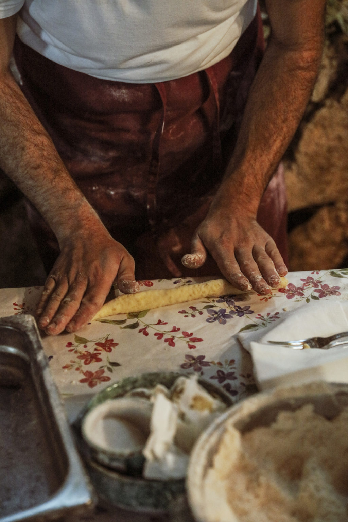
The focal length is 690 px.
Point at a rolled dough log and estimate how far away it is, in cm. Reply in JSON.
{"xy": [169, 297], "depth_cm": 110.9}
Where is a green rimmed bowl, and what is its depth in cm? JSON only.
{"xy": [123, 482], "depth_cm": 78.1}
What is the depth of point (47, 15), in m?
1.209
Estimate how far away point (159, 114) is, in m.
1.358
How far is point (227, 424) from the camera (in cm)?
78.6
